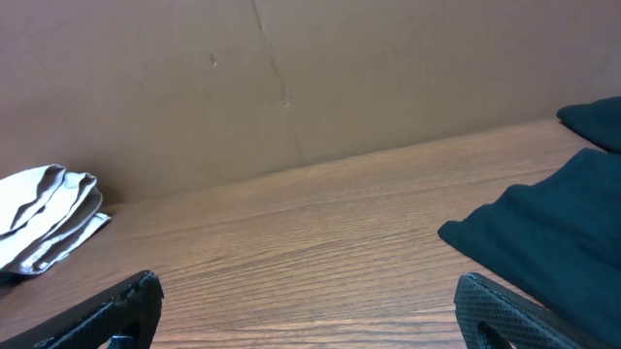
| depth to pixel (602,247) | 11.5 inches |
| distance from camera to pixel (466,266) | 12.6 inches |
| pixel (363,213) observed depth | 17.8 inches |
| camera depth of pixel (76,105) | 24.4 inches |
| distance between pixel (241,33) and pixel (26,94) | 17.9 inches |
